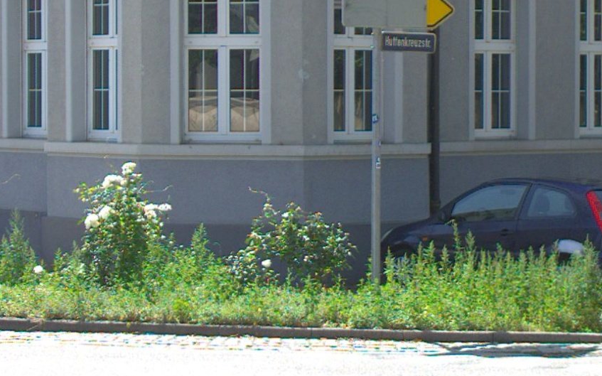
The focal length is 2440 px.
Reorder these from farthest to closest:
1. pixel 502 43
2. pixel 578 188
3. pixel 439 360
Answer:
pixel 502 43 → pixel 578 188 → pixel 439 360

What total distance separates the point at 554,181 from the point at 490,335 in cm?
709

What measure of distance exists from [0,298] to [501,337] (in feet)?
14.9

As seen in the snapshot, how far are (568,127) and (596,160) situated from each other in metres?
0.66

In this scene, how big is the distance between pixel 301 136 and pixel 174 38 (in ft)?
6.41

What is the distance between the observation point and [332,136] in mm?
29523

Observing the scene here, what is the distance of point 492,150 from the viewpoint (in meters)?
32.1

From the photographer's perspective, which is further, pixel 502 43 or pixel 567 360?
pixel 502 43

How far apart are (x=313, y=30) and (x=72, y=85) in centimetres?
485

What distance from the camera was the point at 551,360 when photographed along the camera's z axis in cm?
1991

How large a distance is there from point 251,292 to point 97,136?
370 inches

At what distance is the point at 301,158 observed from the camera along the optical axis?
29.4 m

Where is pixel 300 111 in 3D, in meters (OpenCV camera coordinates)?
(-0.01, -0.91, 29.45)

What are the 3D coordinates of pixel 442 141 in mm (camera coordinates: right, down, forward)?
(1771, -579, 30655)

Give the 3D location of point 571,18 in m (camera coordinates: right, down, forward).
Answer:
(3.66, -2.28, 33.04)

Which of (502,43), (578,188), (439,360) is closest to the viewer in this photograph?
(439,360)

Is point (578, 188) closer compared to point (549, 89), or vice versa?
point (578, 188)

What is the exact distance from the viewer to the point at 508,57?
32.7 metres

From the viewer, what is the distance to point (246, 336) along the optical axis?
69.0ft

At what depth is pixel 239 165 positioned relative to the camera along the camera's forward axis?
96.9 ft

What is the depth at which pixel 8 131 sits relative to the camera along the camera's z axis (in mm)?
33691

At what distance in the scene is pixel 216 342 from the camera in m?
20.6
